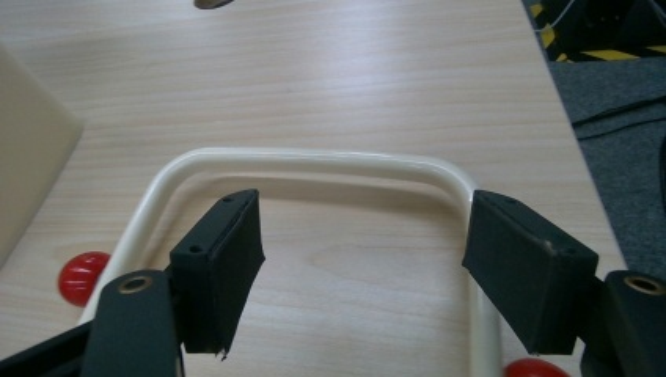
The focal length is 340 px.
whats closer to the camera pixel (357, 233) or pixel (592, 286)
pixel (592, 286)
Depth to pixel (110, 96), please. No need to be exact. Don't use digits.
two hundred fifty-nine millimetres
Report the depth value at pixel (618, 225). No need to be exact. Don't use digits.
seven hundred ninety-five millimetres
what's the real distance pixel (592, 286) to pixel (110, 96)
No need to be exact. Don't use digits.
three hundred six millimetres
